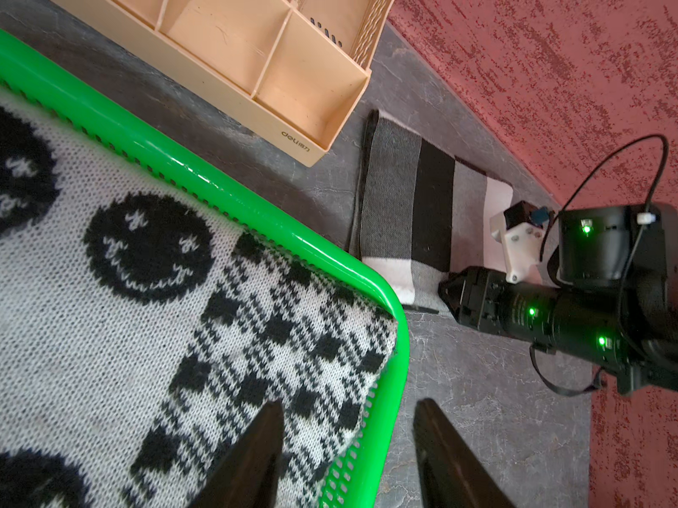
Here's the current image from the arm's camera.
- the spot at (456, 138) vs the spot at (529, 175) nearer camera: the spot at (456, 138)
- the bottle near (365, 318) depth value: no bottle in this image
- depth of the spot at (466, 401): 414 mm
